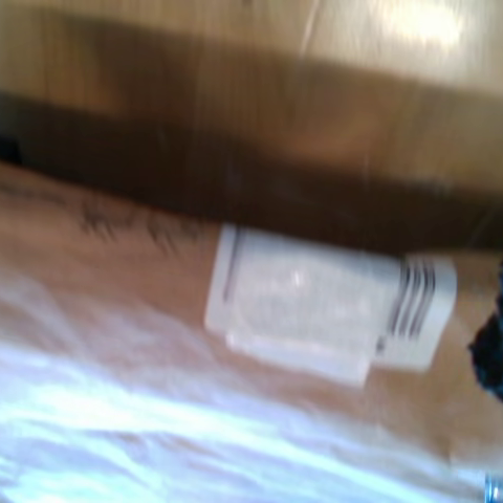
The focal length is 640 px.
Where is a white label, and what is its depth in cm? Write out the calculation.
Pixel: (316, 303)
Edges: (209, 292), (443, 330)
Size in the image = √((443 − 209)² + (330 − 292)²) = 237 px
Real size ≈ 7.5 cm
Distance from the camera = focal length × real size ÷ size in the image = 640 × 7.5 ÷ 237 = 20.3 cm
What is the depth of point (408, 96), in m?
0.255
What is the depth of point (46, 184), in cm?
23.2
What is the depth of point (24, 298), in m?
0.235
